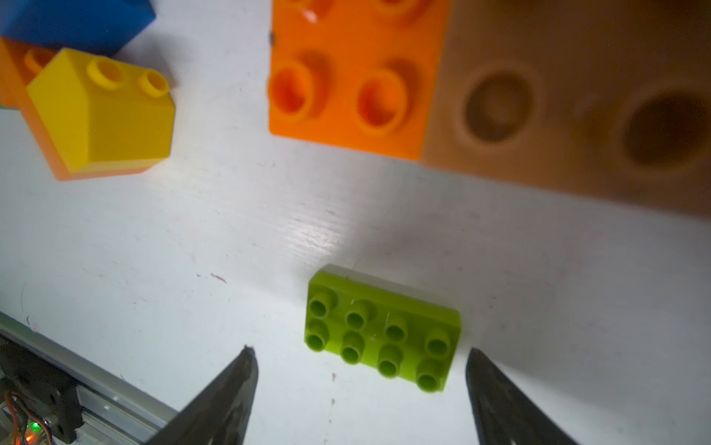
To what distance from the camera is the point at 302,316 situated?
0.412ft

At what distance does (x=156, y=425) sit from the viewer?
0.634 ft

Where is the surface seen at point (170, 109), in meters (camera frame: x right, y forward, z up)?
(-0.083, 0.112, 0.046)

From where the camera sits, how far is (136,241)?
0.144 meters

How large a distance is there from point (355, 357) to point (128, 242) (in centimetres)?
14.6

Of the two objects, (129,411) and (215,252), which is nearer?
(215,252)

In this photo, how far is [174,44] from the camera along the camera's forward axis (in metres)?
0.106

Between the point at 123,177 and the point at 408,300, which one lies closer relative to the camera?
the point at 408,300

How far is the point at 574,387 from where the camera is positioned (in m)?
0.099

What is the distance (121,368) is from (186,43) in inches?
8.46

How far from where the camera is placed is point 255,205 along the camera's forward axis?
11.6cm

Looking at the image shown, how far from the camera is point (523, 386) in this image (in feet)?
0.343

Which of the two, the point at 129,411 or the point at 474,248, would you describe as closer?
the point at 474,248

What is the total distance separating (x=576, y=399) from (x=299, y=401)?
131 millimetres

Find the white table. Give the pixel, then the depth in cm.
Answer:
(173, 251), 13.8 cm

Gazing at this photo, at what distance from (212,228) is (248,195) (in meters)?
0.029

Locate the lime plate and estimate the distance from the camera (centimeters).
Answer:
[383, 338], 10.1 centimeters

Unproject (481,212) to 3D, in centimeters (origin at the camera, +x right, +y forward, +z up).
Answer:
(4.6, 9.2, 0.3)

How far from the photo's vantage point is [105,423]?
0.215 meters
